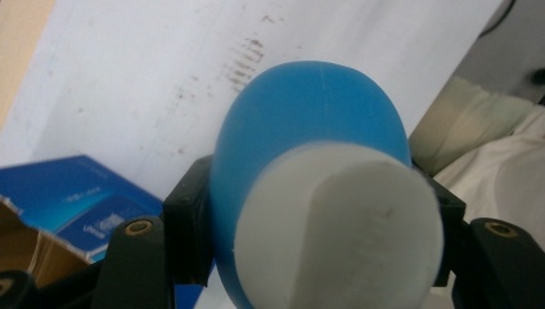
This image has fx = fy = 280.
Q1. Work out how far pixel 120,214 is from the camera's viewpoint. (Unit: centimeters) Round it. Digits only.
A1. 33

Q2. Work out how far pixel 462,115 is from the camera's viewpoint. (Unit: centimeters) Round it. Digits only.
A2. 47

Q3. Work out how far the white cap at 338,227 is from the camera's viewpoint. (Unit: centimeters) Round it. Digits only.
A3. 5

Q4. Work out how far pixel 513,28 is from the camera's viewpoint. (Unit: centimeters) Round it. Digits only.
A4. 98

